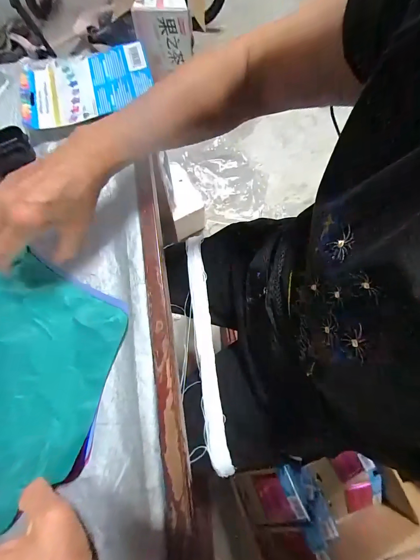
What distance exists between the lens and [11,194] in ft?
0.79

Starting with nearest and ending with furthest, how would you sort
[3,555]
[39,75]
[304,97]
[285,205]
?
1. [3,555]
2. [304,97]
3. [39,75]
4. [285,205]

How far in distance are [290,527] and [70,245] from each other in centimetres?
73.8

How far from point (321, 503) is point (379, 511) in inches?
5.89

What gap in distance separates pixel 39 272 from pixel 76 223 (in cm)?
9.0

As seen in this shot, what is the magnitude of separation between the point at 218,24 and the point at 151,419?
72.23 inches

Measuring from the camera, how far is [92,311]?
0.30 metres

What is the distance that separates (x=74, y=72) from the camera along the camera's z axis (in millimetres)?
379

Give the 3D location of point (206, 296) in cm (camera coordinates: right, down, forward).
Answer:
(-0.6, 2.9, 47.4)

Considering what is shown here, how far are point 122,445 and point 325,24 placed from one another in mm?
437

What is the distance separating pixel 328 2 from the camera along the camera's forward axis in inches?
9.14

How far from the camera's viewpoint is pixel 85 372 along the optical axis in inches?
11.43

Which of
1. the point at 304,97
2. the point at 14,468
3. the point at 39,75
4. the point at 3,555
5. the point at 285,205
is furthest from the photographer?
the point at 285,205

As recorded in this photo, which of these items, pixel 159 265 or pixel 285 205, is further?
pixel 285 205

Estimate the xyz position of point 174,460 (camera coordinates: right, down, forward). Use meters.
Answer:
(-0.033, 0.168, 0.250)

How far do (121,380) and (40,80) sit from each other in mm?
424

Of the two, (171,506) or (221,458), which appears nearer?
(171,506)

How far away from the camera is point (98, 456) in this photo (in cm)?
26.4

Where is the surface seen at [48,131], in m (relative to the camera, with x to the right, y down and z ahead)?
(-0.212, -0.195, 0.355)

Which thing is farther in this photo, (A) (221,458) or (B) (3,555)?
(A) (221,458)

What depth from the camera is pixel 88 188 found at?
0.26m

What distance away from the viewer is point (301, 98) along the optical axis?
11.68 inches

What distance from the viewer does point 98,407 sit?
27.8 cm
